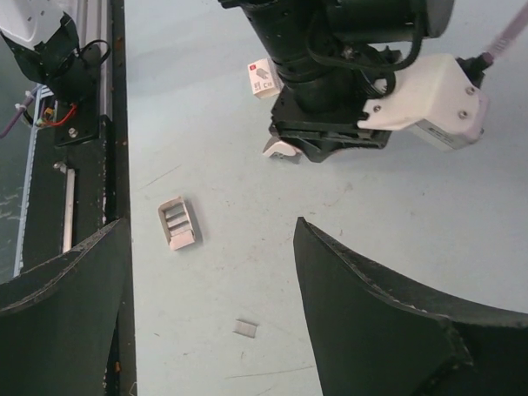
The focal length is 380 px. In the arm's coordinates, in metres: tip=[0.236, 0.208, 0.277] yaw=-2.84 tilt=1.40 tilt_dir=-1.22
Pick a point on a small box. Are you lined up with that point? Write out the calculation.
Small box: pixel (266, 83)
Going straight down, the gripper lands at: (272, 328)
Error right in the image: about 0.015 m
Error up in the image: about 0.305 m
Image right, in the arm's axes = (cos(yaw), sin(yaw)) = (cos(-2.84), sin(-2.84)) = (-0.955, -0.297)
Image up, in the arm's axes = (-sin(yaw), cos(yaw)) = (0.297, -0.955)
Move = error right * image right + error up * image up = 0.015 * (-0.955, -0.297) + 0.305 * (0.297, -0.955) = (0.076, -0.296) m
New position = tip + move = (0.236, 0.208) + (0.076, -0.296) = (0.312, -0.088) m
Distance to move = sqrt(0.076^2 + (-0.296)^2) = 0.306 m
Lined up (within 0.02 m)? 0.306 >= 0.02, so no
